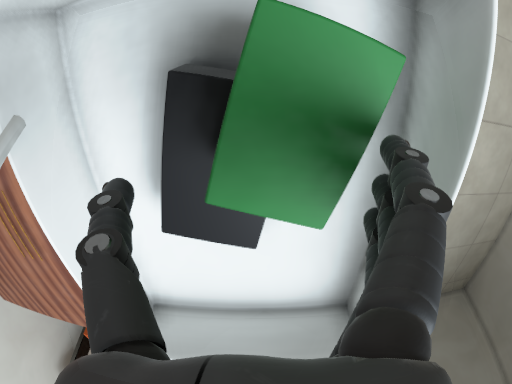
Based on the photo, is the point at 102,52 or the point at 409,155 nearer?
the point at 409,155

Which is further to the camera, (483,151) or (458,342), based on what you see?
(458,342)

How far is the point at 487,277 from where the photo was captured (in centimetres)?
145.0

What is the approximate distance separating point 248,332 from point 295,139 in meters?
0.36

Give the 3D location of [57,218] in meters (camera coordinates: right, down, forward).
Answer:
(-0.196, 0.026, 0.205)

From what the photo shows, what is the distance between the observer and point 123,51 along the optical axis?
0.20 meters

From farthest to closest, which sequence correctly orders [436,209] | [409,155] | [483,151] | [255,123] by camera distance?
[483,151], [255,123], [409,155], [436,209]

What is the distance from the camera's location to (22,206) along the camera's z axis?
31.3 cm

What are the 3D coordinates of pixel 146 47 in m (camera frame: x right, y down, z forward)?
(-0.100, -0.132, 0.198)

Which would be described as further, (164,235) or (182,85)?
(164,235)

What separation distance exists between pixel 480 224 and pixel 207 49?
1959mm

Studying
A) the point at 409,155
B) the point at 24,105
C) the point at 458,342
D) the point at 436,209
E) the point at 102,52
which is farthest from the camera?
the point at 458,342

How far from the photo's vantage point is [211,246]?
13.10 inches

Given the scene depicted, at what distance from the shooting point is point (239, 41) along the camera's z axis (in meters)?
0.20

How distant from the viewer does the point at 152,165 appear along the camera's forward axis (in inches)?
10.51

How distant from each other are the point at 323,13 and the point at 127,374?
0.25 meters

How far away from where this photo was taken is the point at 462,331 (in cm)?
140.3

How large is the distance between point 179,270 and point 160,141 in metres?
0.20

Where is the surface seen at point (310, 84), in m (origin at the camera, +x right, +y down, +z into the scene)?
(0.026, -0.052, 0.117)

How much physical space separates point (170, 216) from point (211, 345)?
24.9cm

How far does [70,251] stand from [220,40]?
0.835 ft

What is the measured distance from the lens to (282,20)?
101 millimetres

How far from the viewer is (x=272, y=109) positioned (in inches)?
4.93
